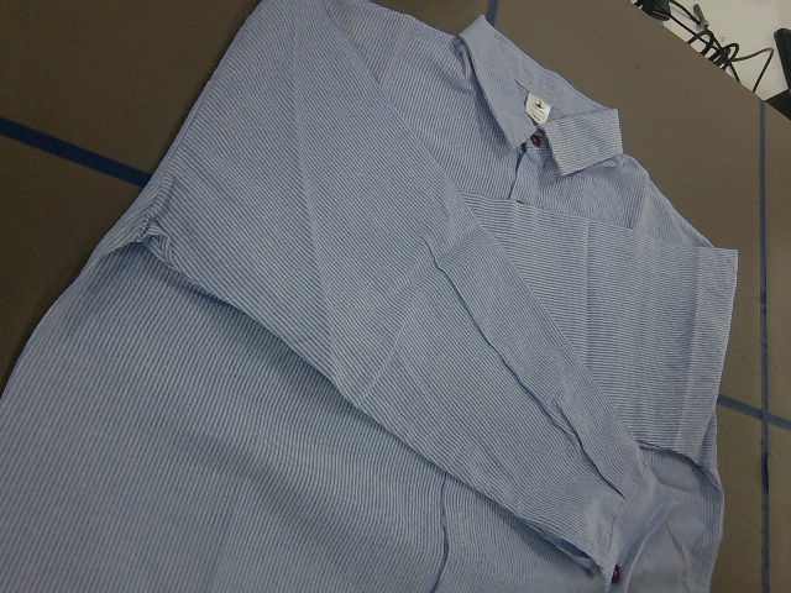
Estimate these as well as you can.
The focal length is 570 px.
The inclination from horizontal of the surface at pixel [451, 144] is 1 degree.
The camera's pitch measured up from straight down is 31 degrees.
